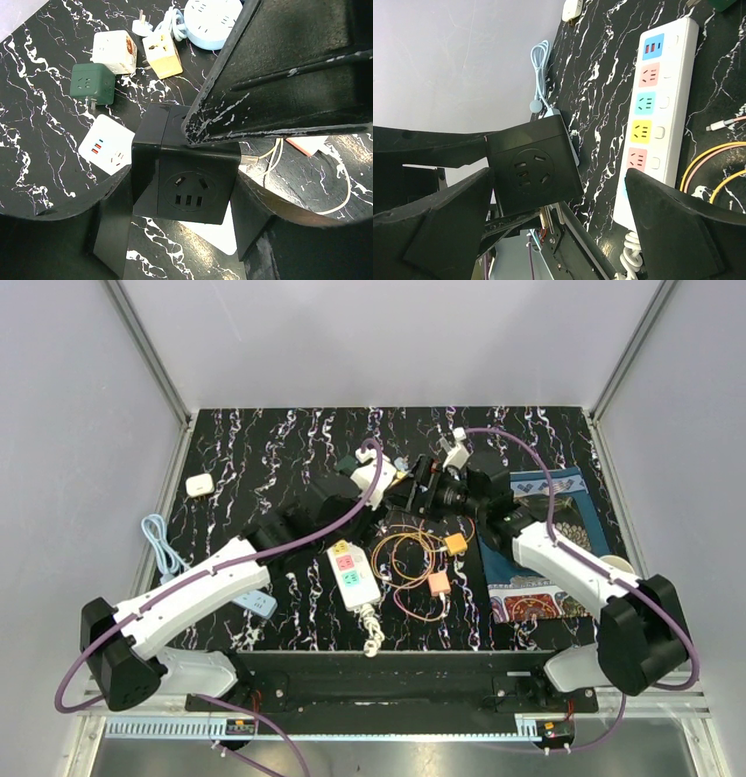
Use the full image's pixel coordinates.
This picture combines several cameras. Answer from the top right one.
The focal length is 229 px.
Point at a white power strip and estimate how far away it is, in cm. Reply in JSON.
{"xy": [656, 99], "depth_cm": 32.1}
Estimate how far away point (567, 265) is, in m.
0.48
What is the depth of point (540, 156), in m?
0.15
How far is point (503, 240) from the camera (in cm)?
79.8
